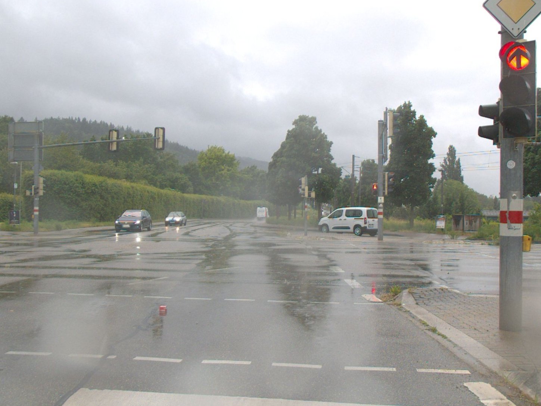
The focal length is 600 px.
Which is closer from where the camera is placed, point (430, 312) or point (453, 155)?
point (453, 155)

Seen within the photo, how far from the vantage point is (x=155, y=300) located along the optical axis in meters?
9.92

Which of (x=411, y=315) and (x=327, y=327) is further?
(x=411, y=315)

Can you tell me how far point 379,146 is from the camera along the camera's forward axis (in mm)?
31886

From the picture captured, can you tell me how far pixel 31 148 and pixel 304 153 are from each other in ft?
76.2

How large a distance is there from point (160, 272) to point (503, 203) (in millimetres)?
8559

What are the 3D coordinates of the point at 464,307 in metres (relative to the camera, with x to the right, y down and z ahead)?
(3.02, 1.56, 9.42)

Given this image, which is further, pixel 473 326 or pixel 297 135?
pixel 297 135

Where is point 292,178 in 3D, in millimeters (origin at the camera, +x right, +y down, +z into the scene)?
(1923, -2078, 53437)

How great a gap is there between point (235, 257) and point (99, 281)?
23.1 feet

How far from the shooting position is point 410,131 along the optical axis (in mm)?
44618

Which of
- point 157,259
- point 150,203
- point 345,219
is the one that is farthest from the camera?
point 150,203

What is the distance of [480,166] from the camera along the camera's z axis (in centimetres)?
782

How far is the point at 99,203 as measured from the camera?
52375mm

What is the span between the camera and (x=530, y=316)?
851 cm

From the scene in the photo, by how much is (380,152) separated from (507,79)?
24635 millimetres

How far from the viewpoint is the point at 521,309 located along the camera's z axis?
9.10m

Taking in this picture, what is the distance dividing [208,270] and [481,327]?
27.0 ft

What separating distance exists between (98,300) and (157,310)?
1.53 metres

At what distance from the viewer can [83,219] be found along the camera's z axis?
5029 centimetres

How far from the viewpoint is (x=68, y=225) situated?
42625 millimetres

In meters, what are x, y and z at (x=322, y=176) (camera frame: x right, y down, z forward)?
(4.45, -2.17, 52.06)

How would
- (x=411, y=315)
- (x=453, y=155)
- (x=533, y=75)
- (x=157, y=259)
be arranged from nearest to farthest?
(x=533, y=75) → (x=453, y=155) → (x=411, y=315) → (x=157, y=259)
